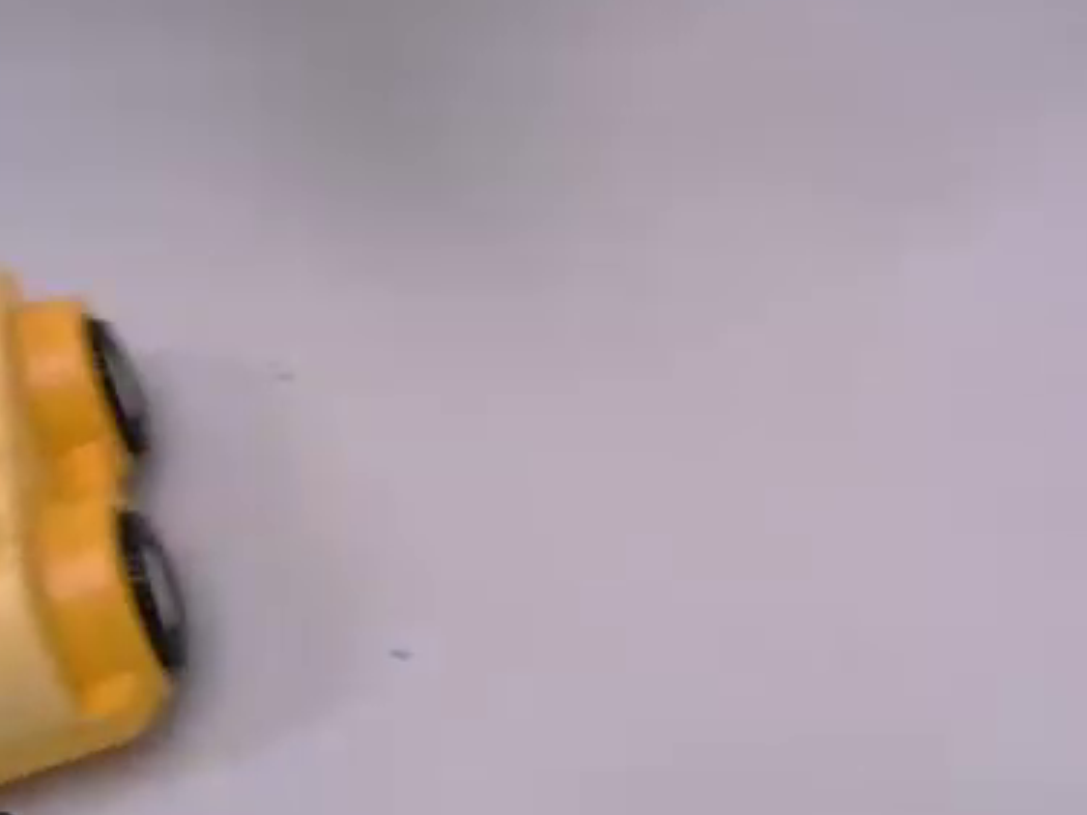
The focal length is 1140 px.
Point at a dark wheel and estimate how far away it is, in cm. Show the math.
Pixel: (120, 381)
Opposite edges: (98, 317), (143, 455)
Span in pixels = √((143 − 98)² + (455 − 317)²) = 145 px
True span ≈ 2.7 cm
Depth = focal length × true span / span in pixels = 1140 × 2.7 / 145 = 21.2 cm
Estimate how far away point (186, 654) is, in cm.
19.4
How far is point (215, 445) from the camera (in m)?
0.224
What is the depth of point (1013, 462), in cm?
21.9
